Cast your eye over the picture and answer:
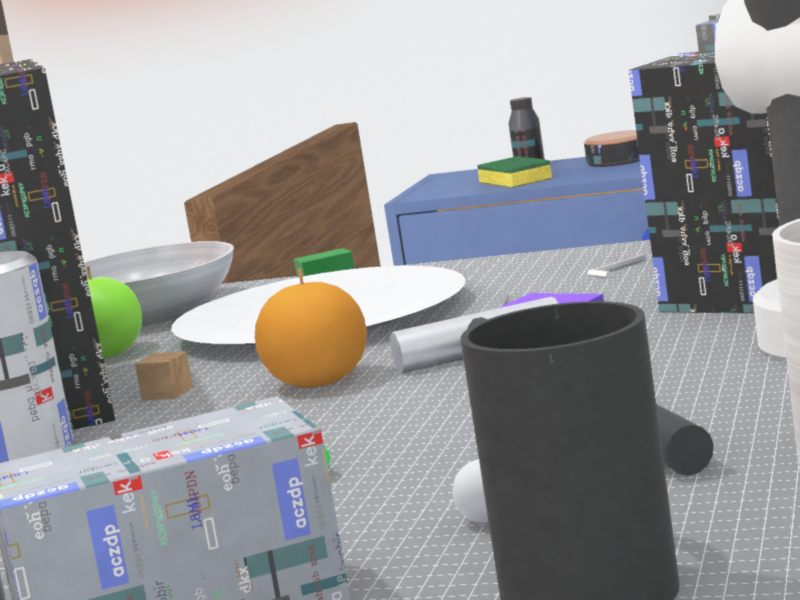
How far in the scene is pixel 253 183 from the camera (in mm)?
3093

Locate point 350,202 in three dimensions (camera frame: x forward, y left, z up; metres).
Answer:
(3.632, 0.105, 0.207)

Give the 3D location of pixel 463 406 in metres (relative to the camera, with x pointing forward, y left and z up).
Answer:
(0.993, -0.037, -0.062)

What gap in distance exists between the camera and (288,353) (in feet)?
3.47

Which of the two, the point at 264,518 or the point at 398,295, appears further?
the point at 398,295

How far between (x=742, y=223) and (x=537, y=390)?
0.48 meters

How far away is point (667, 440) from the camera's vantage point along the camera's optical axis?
809 mm

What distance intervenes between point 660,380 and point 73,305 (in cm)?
36.6

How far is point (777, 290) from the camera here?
3.283 ft

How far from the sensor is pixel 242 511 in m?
0.70

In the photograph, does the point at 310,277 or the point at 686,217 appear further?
the point at 310,277

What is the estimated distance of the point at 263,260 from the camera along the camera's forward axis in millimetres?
3105

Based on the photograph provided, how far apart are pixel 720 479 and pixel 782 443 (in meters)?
0.05

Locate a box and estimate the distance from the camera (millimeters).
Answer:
(49, 235), 1055 millimeters

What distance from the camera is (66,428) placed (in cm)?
102.5

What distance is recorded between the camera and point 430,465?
894 mm

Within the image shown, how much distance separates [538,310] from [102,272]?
0.80 metres
